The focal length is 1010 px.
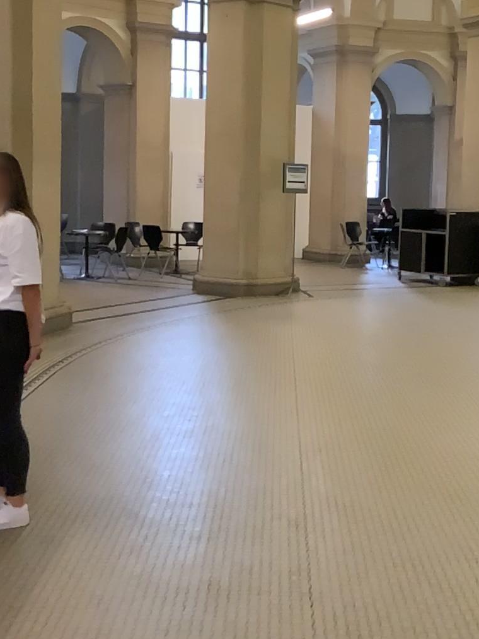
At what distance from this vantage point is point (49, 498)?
487cm

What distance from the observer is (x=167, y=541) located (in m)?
4.41

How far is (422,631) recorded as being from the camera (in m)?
3.62

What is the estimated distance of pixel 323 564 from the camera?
4.18 m

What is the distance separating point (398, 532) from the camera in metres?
4.54

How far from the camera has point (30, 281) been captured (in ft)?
14.5
